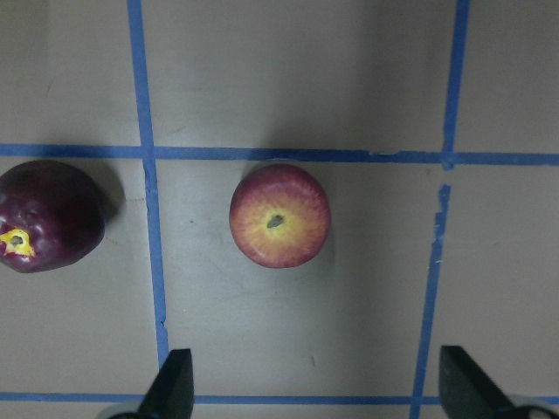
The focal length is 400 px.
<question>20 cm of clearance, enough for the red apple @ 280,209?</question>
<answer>Yes</answer>
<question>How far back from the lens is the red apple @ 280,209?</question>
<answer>Approximately 0.273 m</answer>
